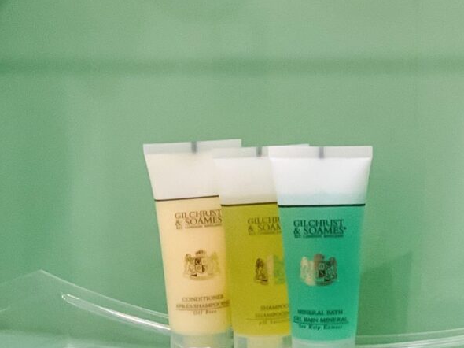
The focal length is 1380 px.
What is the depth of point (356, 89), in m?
0.59
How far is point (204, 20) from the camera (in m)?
0.61
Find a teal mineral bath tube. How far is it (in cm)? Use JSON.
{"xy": [322, 245], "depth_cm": 53.8}
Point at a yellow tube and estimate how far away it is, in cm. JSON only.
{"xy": [253, 253], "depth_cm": 56.0}
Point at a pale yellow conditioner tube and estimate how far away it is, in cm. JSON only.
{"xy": [191, 240], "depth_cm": 57.2}
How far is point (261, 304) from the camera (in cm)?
56.3
